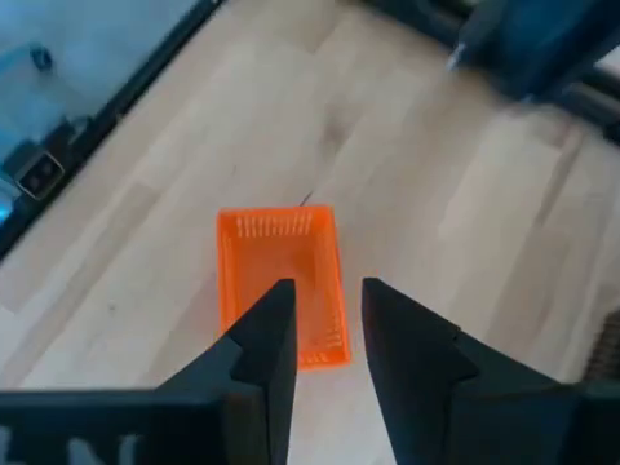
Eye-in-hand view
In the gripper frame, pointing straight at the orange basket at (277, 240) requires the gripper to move down.
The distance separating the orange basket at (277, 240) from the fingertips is 341 mm.
